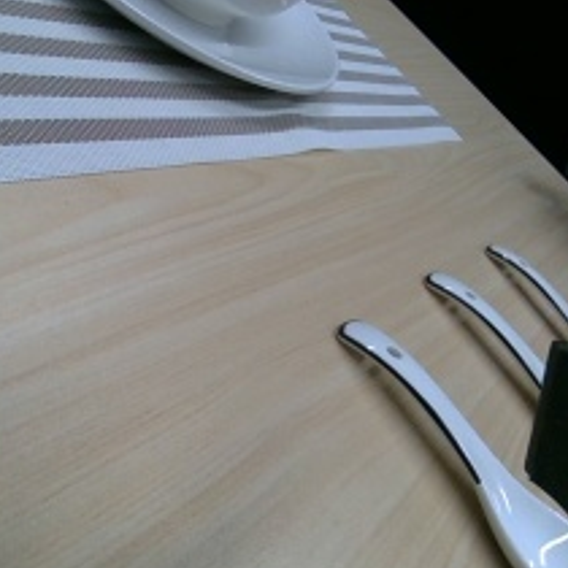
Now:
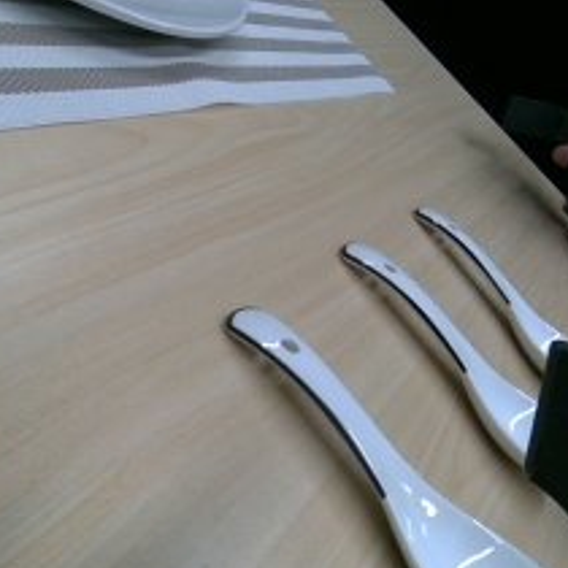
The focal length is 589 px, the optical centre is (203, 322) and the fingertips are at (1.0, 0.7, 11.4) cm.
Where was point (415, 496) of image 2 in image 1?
[503, 484]
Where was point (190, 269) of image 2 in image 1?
[307, 286]
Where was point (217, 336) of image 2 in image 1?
[331, 342]
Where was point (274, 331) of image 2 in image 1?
[379, 339]
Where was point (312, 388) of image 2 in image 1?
[414, 386]
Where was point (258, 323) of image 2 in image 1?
[365, 332]
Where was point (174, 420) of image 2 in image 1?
[304, 405]
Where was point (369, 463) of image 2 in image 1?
[464, 452]
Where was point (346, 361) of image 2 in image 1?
[438, 371]
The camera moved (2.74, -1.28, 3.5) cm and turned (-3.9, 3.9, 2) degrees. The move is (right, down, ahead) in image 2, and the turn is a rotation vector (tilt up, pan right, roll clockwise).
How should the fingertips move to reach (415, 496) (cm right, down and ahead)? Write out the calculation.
In image 1: (503, 484)
Lens distortion: small
With the camera's turn undone = (503, 484) rotated by (3.9, -3.9, -2) degrees = (455, 428)
Shift in y = 428 − 496 = -68 px
Pixels from centre = 428 − 322 = 106 px
Depth = (focal length × move down − pixels from centre × move ahead) / shift = (589 × (-1.28) − 106 × 3.5) / (-68) = (-753.92 − 371) / (-68) = -1124.92 / (-68) = 16.5 cm
Right of the camera = (x − centre x) × depth / focal length = (415 − 203) × 16.5 / 589 = 5.9 cm
Down from the camera = (y − centre y) × depth / focal length = (496 − 322) × 16.5 / 589 = 4.9 cm
Offset = (right, down, depth) − fingertips = (5.9, 4.9, 16.5) − (1.0, 0.7, 11.4) = (4.9, 4.2, 5.1) cm
Between the fingers? no
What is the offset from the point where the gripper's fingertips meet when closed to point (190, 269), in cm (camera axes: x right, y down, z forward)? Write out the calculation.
In image 1: (307, 286)
Lens distortion: small
With the camera's turn undone = (307, 286) rotated by (3.9, -3.9, -2) degrees = (265, 243)
Shift in x = 265 − 190 = 75 px
Pixels from centre = 265 − 203 = 62 px
Depth = (focal length × move right − pixels from centre × move ahead) / shift = (589 × 2.74 − 62 × 3.5) / 75 = (1613.86 − 217) / 75 = 1396.86 / 75 = 18.6 cm
Right of the camera = (x − centre x) × depth / focal length = (190 − 203) × 18.6 / 589 = -0.4 cm
Down from the camera = (y − centre y) × depth / focal length = (269 − 322) × 18.6 / 589 = -1.7 cm
Offset = (right, down, depth) − fingertips = (-0.4, -1.7, 18.6) − (1.0, 0.7, 11.4) = (-1.4, -2.4, 7.2) cm
Between the fingers? no
